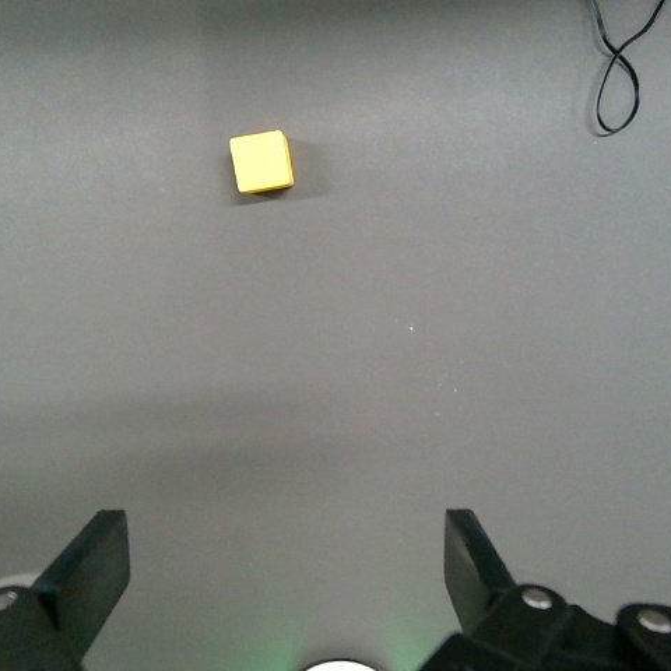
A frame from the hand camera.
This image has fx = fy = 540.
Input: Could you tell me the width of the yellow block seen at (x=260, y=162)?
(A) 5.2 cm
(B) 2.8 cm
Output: (A)
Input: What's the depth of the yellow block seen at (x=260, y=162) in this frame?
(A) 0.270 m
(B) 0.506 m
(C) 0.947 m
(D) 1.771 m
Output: (B)
